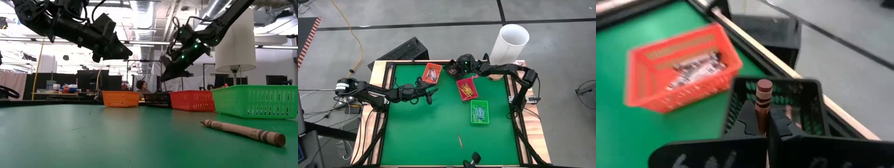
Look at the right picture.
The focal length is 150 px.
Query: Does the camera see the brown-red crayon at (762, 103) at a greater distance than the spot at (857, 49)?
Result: No.
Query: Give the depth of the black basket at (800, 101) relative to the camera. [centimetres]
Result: 21.0
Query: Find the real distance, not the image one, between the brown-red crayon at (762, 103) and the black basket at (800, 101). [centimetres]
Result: 13.6
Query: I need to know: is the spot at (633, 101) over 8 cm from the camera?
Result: Yes.
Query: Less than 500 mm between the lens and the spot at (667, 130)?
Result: Yes.
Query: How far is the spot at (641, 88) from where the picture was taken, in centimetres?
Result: 22.5
